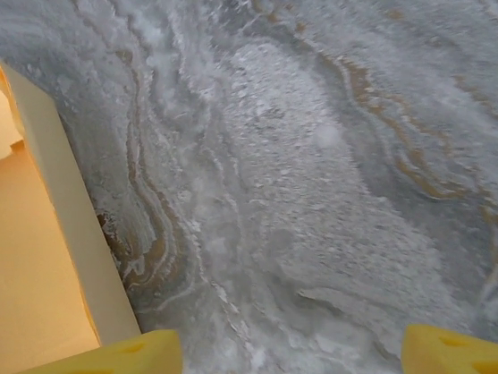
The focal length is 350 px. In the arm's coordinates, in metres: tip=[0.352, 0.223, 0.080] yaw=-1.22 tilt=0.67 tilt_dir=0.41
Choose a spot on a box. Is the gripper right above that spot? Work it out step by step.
Box: at (36, 292)
Spot straight below the gripper: (297, 323)
Gap right in the image ≈ -0.119 m
Gap up in the image ≈ 0.015 m
Image right, in the arm's axes = (cos(yaw), sin(yaw)) = (cos(-1.22), sin(-1.22)) = (0.344, -0.939)
Image up, in the arm's axes = (-sin(yaw), cos(yaw)) = (0.939, 0.344)
Move = gap right · image right + gap up · image up = -0.119 · (0.344, -0.939) + 0.015 · (0.939, 0.344) = (-0.027, 0.117) m
Goal = tip + move = (0.352, 0.223) + (-0.027, 0.117) = (0.325, 0.340) m
Distance to move = √((-0.027)² + 0.117²) = 0.120 m
Lined up (within 0.02 m)? 0.120 ≥ 0.02, so no
